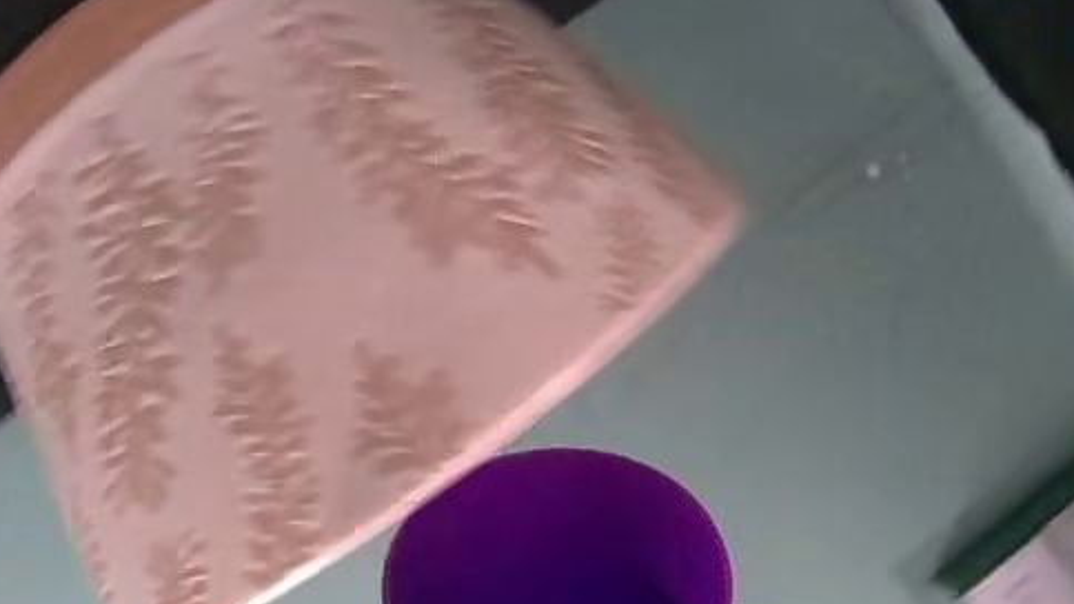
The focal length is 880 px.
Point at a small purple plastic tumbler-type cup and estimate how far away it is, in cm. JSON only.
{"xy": [558, 594], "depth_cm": 16.0}
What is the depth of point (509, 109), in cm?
11.5
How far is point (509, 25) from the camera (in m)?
0.13
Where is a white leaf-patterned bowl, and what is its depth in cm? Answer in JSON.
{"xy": [302, 212], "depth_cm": 10.4}
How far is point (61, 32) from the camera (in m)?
0.11
